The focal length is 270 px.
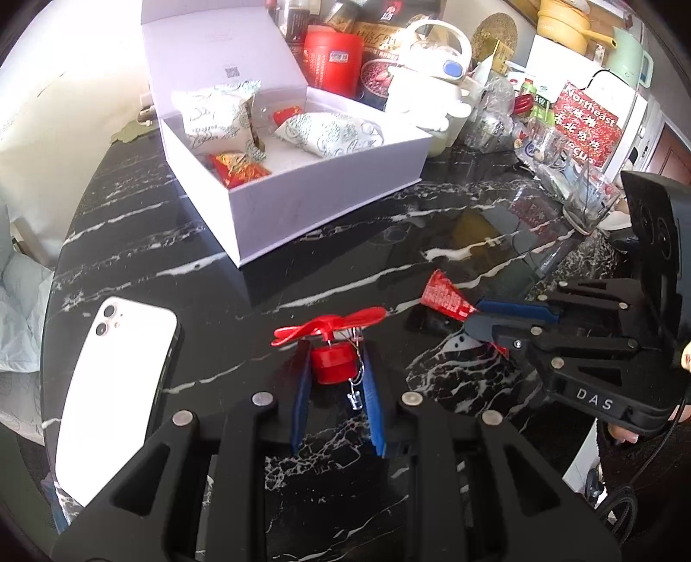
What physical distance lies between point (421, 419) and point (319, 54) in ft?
1.526

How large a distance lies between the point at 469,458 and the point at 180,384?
141 millimetres

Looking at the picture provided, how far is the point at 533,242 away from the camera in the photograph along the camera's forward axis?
0.825 ft

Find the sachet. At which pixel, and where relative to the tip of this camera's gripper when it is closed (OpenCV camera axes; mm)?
(445, 296), offset (70, -22, 30)

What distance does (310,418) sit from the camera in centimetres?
12.2

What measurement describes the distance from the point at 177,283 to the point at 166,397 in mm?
80

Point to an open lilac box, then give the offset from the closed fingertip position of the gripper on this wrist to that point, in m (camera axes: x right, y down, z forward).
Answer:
[328,195], offset (-0.006, -0.097, 0.064)

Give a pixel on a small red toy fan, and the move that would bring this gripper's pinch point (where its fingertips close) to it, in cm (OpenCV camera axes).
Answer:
(333, 361), offset (-0.2, 0.1, -2.3)

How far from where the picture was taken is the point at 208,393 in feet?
0.397

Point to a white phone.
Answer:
[115,389]

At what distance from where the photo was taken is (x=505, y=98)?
1.006 ft

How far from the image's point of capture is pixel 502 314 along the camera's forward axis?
13.5cm

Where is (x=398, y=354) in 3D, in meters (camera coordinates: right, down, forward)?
(0.037, 0.046, 0.151)

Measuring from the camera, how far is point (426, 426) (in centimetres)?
6.4

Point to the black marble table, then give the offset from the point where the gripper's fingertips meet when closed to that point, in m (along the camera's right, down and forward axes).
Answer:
[389, 268], offset (0.038, -0.041, 0.062)

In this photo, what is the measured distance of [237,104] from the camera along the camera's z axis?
0.646 feet

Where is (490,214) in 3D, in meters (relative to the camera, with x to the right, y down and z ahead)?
(0.180, -0.074, 0.268)

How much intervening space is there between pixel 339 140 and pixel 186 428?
0.259 m

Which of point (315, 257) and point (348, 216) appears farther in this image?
point (348, 216)

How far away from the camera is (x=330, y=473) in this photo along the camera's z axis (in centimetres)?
10.5

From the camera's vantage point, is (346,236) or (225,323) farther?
(346,236)
